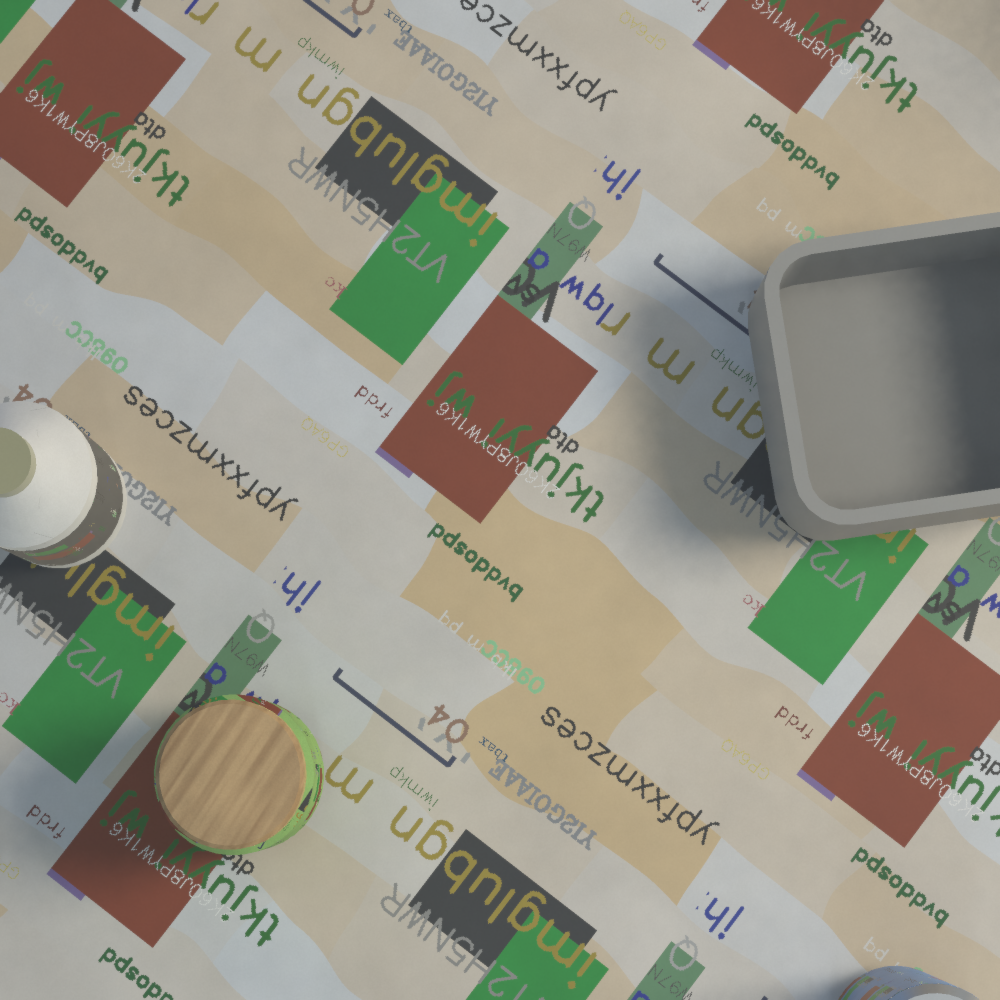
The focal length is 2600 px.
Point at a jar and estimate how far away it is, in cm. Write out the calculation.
Position in the image: (238, 774)
Edge pixels: (239, 694), (239, 854)
Size in pixels = 854 - 694 = 160 px
Real size ~ 7.4 cm
Distance from the camera = focal length * real size / size in pixels = 2600 * 7.4 / 160 = 120.2 cm
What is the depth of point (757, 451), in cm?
132.2
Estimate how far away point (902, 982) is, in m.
1.20
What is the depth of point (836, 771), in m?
1.30
